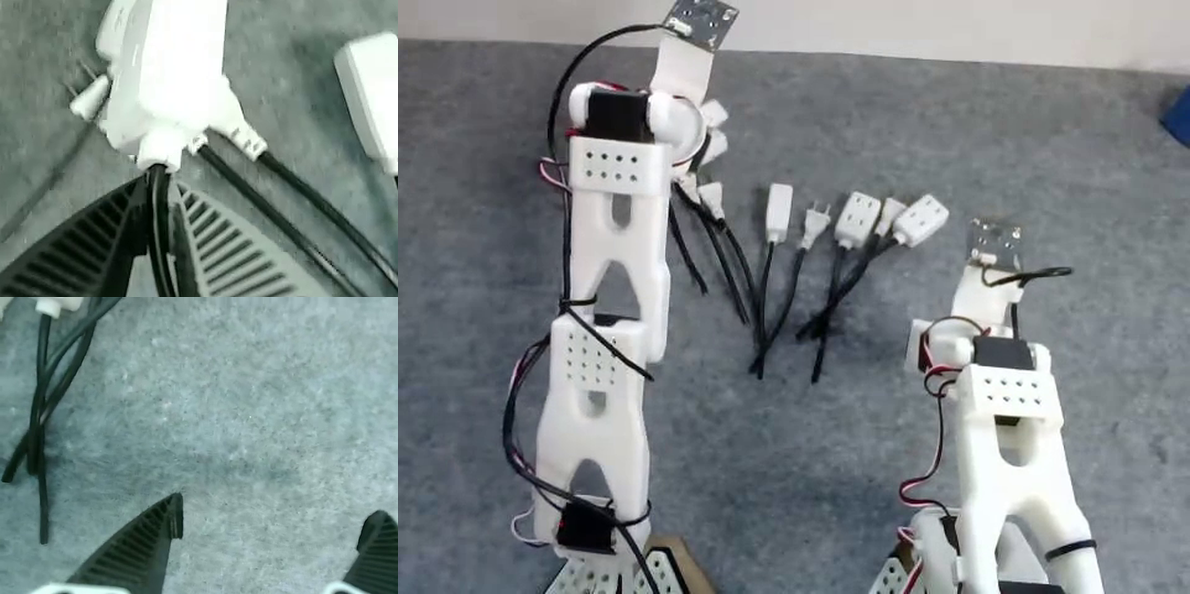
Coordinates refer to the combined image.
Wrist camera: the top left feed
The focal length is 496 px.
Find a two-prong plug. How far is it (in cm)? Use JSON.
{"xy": [87, 93], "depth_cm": 23.5}
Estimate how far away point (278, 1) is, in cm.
23.1
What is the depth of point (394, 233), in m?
0.217
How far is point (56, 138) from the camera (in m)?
0.245
